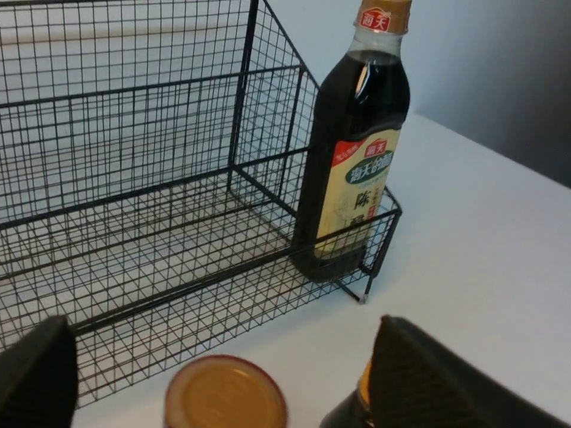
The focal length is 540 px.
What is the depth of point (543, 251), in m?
0.697
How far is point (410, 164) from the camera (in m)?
0.868
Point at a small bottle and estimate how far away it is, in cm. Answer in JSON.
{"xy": [363, 96], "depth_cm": 39.1}
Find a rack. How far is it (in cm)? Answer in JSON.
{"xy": [90, 125], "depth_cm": 57.1}
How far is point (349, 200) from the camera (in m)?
0.444
